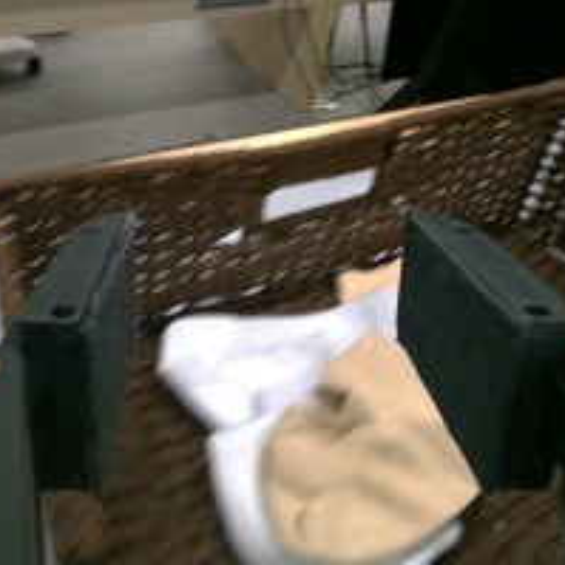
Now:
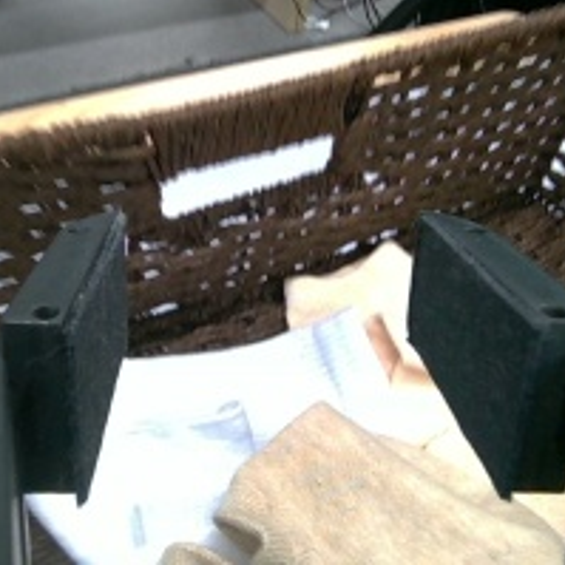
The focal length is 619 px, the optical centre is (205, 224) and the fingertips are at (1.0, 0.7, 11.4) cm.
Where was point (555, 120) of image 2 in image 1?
[527, 167]
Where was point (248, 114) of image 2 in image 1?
[323, 151]
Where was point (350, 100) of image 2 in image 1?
[387, 145]
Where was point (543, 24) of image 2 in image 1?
[512, 99]
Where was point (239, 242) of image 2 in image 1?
[310, 241]
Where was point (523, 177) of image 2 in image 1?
[507, 210]
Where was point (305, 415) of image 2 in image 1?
[367, 336]
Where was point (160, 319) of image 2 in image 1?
[252, 298]
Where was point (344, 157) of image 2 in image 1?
[381, 185]
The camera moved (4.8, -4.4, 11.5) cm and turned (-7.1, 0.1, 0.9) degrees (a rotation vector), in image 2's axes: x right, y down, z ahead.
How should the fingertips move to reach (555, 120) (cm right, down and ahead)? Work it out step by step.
Match in image 1: (527, 167)
Lens distortion: small
Corrected for the turn = (527, 167) rotated by (7.1, -0.1, -0.9) degrees = (530, 83)
Parallax in y = 83 - 120 = -37 px
Pixels from centre = 83 - 224 = -141 px
Depth = (focal length × move down - pixels from centre × move ahead) / parallax = (619 × (-4.4) - (-141) × 11.5) / (-37) = (-2723.6 - (-1621.5)) / (-37) = -1102.1 / (-37) = 29.8 cm
Right of the camera = (x - centre x) × depth / focal length = (555 - 205) × 29.8 / 619 = 16.8 cm
Down from the camera = (y - centre y) × depth / focal length = (120 - 224) × 29.8 / 619 = -5.0 cm
From the fingertips = (right, down, depth) - fingertips = (16.8, -5.0, 29.8) - (1.0, 0.7, 11.4) = (15.8, -5.7, 18.4) cm
Between the fingers? no
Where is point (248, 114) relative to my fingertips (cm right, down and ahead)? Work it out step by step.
Match in image 1: (323, 151)
Lens distortion: small
Corrected for the turn = (323, 151) rotated by (7.1, -0.1, -0.9) degrees = (323, 70)
Parallax in x = 323 - 248 = 75 px
Pixels from centre = 323 - 205 = 118 px
Depth = (focal length × move right - pixels from centre × move ahead) / parallax = (619 × 4.8 - 118 × 11.5) / 75 = (2971.2 - 1357) / 75 = 1614.2 / 75 = 21.5 cm
Right of the camera = (x - centre x) × depth / focal length = (248 - 205) × 21.5 / 619 = 1.5 cm
Down from the camera = (y - centre y) × depth / focal length = (114 - 224) × 21.5 / 619 = -3.8 cm
From the fingertips = (right, down, depth) - fingertips = (1.5, -3.8, 21.5) - (1.0, 0.7, 11.4) = (0.5, -4.5, 10.1) cm
Between the fingers? no
